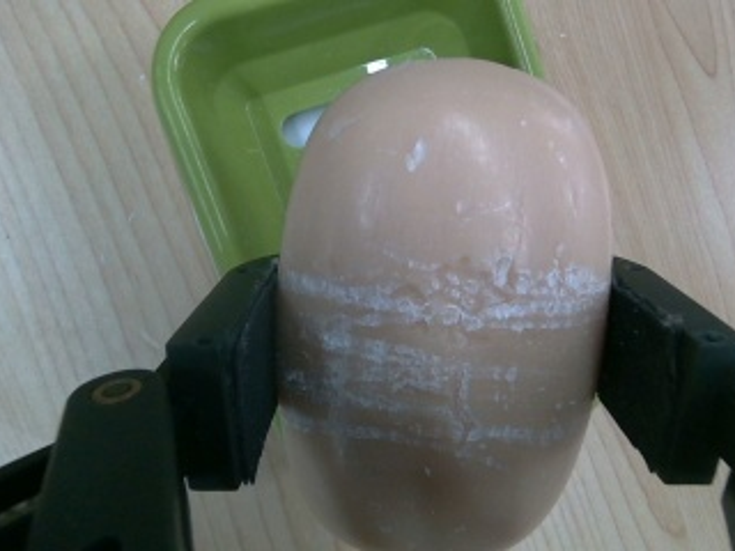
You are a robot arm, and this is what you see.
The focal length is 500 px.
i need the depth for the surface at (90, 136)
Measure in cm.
15.1
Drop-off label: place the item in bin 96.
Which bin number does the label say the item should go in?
The label says it should go in bin 96.
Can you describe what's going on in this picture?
A black gripper is holding a smooth, peach-coloured bar that looks like soap, with whitish scuff marks across its middle. Behind it, a green dish with a slot in its base sits on a pale wood-grain surface.
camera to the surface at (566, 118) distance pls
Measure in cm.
7.6
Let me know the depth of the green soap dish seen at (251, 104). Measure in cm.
14.4
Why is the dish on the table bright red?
It's green, not red.
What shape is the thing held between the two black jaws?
It is a rounded, elongated oval.
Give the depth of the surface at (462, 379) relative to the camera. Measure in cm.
7.6
